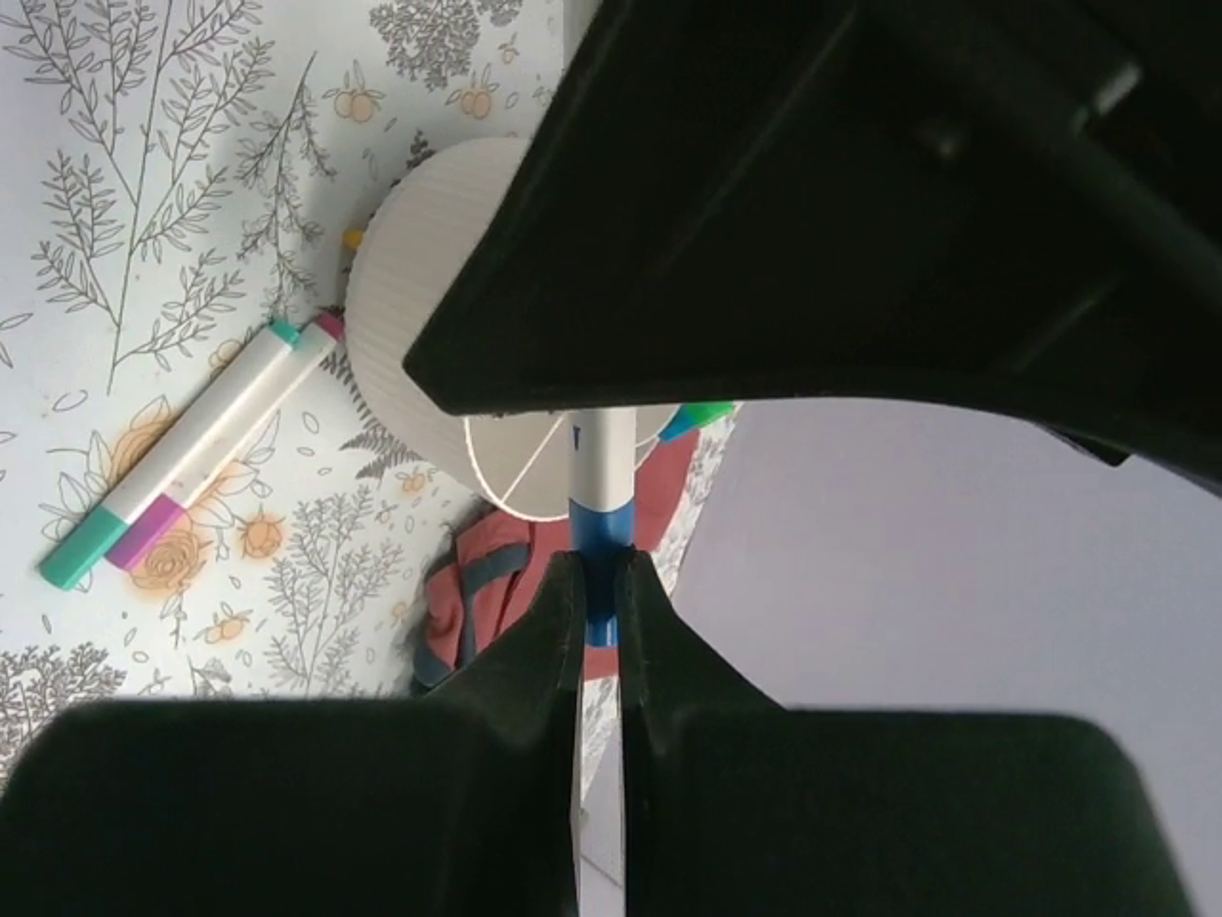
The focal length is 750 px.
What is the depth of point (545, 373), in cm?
11.0
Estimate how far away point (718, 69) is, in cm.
8.8
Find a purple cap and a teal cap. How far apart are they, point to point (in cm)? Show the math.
Purple cap: pixel (163, 511), depth ≈ 27.7 cm
Teal cap: pixel (100, 530), depth ≈ 26.3 cm
Offset across the image ≈ 1.5 cm
Depth offset = 27.7 - 26.3 = 1.4 cm
Total distance = sqrt(offset across the image^2 + depth offset^2) = sqrt(1.5^2 + 1.4^2) = 2.1 cm
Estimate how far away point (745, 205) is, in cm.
9.2
